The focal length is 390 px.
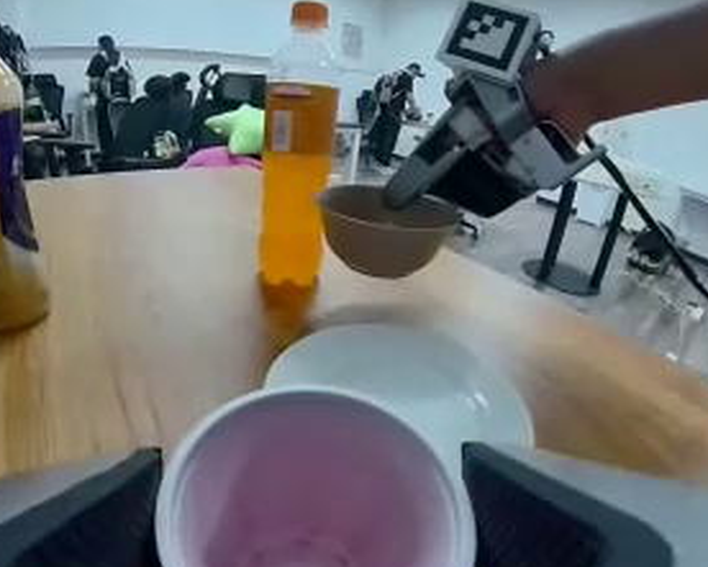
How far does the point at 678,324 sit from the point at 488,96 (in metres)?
2.952

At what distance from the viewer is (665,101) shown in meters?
0.239

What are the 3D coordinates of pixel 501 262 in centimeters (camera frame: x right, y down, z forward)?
(112.8, -15.3, 286.8)

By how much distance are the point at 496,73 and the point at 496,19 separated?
4.9 centimetres

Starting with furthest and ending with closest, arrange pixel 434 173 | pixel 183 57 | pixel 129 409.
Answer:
pixel 183 57 → pixel 434 173 → pixel 129 409

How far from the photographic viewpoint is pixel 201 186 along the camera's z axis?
69.0 centimetres

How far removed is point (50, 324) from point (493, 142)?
38.2cm

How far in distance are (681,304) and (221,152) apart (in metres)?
3.360

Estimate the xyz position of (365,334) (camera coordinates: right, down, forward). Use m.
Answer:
(0.009, 0.037, 0.279)

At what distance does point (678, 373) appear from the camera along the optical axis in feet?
0.946

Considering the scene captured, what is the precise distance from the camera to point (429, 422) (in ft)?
0.704

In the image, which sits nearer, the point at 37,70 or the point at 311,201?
the point at 311,201

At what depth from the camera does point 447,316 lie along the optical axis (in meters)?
0.341

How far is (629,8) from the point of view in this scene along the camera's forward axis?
347.0cm

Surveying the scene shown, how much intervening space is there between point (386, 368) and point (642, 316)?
9.255 ft

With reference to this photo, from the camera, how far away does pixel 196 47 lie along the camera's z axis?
4.660 m

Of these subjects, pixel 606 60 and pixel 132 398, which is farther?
pixel 606 60

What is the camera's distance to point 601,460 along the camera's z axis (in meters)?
0.199

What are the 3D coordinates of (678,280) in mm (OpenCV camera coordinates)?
(2988, -1, 3015)

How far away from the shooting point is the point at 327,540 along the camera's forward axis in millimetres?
104

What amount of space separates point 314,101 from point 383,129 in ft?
16.034

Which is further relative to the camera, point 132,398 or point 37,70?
point 37,70

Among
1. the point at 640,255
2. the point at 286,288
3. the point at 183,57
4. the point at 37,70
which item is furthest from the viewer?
the point at 183,57
